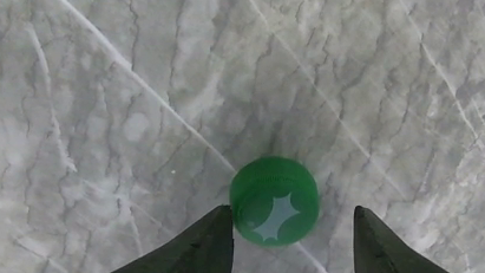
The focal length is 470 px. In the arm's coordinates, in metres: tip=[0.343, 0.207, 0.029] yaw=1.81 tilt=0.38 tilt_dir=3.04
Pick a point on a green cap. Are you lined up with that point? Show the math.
Green cap: pixel (273, 192)
Going straight down, the gripper lands at: (290, 216)
Gap right in the picture ≈ -0.005 m
Gap up in the picture ≈ 0.009 m
Picture right, in the arm's axes = (cos(yaw), sin(yaw)) = (cos(1.81), sin(1.81)) = (-0.237, 0.972)
Picture up, in the arm's axes = (-sin(yaw), cos(yaw)) = (-0.972, -0.237)
Move = gap right × picture right + gap up × picture up = -0.005 × (-0.237, 0.972) + 0.009 × (-0.972, -0.237) = (-0.008, -0.007) m
Goal = tip + move = (0.343, 0.207) + (-0.008, -0.007) = (0.335, 0.200) m
Length of the move = √((-0.008)² + (-0.007)²) = 0.011 m
Lined up (within 0.02 m)? 0.011 < 0.02, so yes
